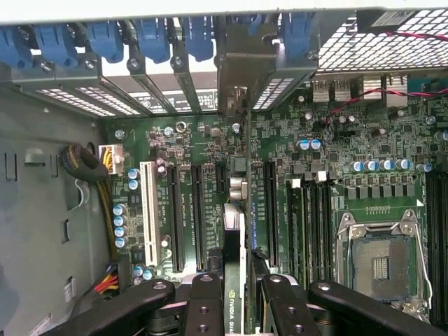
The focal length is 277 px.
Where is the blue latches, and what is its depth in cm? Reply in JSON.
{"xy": [151, 35], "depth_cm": 11.3}
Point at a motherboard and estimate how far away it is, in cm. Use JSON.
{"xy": [336, 140], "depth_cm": 23.9}
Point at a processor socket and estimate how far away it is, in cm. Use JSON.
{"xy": [381, 262], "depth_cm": 24.2}
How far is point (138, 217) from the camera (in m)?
0.237
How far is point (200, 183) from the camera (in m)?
0.230
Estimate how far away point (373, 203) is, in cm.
24.1
